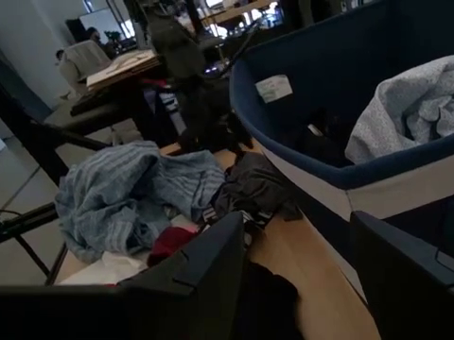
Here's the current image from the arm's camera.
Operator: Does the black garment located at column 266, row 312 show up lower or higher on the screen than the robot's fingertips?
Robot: The black garment located at column 266, row 312 is lower in the shot.
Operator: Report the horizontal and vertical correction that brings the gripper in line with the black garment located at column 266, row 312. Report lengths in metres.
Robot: I'd say 0.010 meters to the left and 0.205 meters down.
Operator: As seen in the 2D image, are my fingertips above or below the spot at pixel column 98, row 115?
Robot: The fingertips appear below the spot at pixel column 98, row 115 in the 2D image.
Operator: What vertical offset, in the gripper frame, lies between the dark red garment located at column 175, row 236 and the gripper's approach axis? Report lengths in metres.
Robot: Moving 0.206 meters down aligns it.
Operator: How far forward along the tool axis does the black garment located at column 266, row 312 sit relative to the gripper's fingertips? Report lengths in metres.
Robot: 0.163 meters in the pointing direction.
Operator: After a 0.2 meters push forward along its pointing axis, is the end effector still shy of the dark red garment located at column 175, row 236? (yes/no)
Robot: Yes
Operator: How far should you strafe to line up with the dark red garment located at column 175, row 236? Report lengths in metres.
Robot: Close to 0.152 meters to the left.
